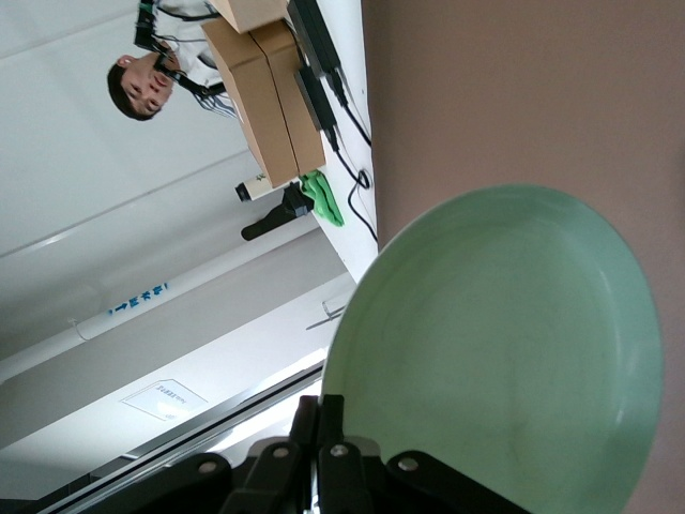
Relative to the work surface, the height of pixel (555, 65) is 0 mm.
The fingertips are 219 mm off the work surface.
